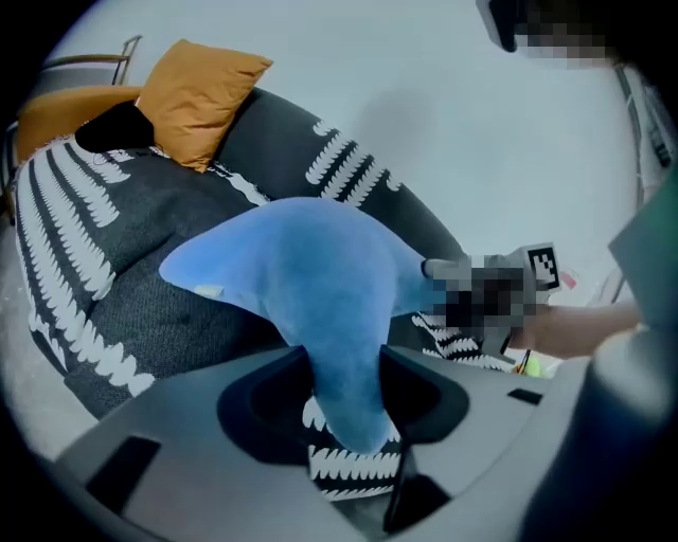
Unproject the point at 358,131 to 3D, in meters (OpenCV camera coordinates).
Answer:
(0.055, -0.426, 0.388)

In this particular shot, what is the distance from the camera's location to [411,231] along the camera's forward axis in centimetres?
47.7

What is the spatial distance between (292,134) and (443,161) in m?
0.467

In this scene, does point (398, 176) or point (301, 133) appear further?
point (398, 176)

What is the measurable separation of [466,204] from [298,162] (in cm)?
58.4

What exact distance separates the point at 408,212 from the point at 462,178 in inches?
9.83

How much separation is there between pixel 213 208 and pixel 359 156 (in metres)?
0.395

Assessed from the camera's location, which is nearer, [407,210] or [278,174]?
[278,174]

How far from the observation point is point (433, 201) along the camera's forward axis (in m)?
0.482

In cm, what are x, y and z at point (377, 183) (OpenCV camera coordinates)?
(10.6, -25.5, 41.6)

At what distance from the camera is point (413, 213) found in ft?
1.499

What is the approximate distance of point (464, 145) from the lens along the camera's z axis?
0.356 meters

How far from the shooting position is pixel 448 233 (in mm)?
509

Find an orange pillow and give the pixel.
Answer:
[195, 95]

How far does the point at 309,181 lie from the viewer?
1.325ft

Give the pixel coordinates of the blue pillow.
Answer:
[308,276]

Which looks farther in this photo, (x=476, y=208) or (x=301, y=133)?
(x=476, y=208)

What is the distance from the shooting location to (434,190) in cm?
46.0

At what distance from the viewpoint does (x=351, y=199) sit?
1.408 feet
